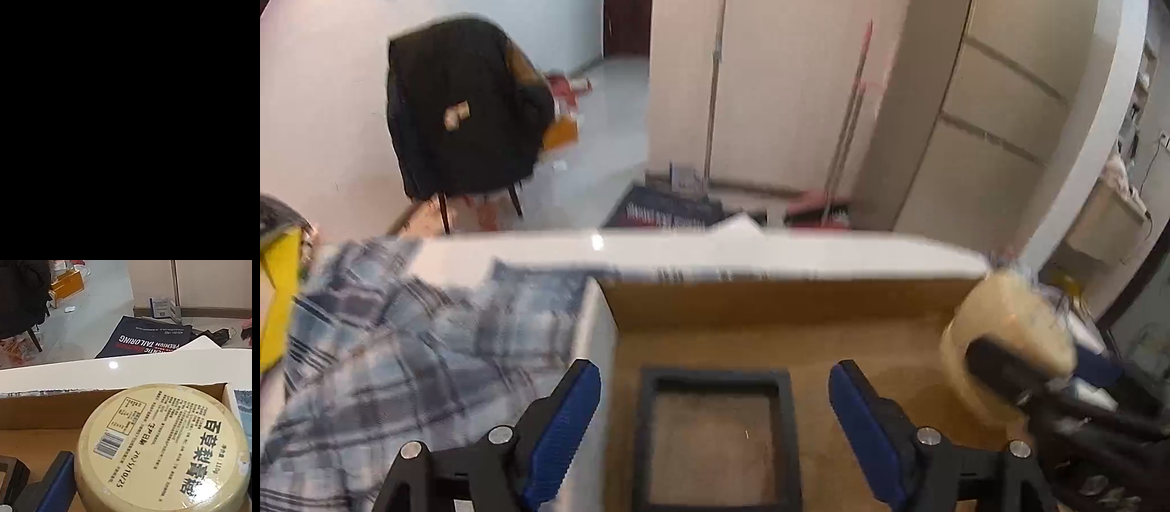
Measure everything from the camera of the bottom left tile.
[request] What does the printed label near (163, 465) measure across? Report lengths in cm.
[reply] 5.5 centimetres.
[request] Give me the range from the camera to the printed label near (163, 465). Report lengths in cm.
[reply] 9.7 centimetres.
